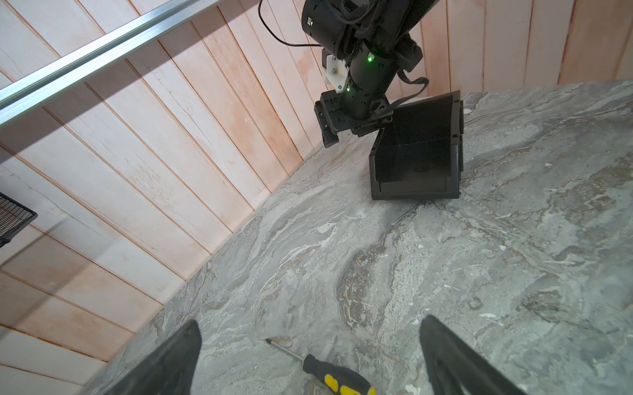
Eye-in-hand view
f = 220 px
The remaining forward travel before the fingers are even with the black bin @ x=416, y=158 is 33.7cm.
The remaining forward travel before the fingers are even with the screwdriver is 5.6cm.
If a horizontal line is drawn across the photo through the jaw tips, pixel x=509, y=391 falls below it.
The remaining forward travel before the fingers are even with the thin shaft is 12.5cm.
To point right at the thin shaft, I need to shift 5.4cm left and 20.7cm down.
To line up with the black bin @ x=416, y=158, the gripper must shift right.
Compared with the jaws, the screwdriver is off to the right.
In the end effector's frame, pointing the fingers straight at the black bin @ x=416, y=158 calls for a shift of 19.5cm right and 3.1cm down.
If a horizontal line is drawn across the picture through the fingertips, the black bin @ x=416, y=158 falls above it.
